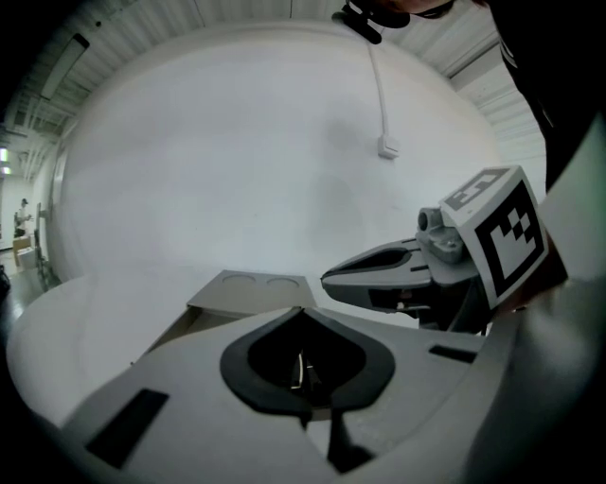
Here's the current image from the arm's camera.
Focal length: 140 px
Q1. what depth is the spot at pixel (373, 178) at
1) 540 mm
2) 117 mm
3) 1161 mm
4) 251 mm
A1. 1

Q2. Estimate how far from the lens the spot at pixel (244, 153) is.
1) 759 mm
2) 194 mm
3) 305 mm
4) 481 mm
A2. 4

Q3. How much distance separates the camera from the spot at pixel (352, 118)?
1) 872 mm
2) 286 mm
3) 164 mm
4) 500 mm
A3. 4

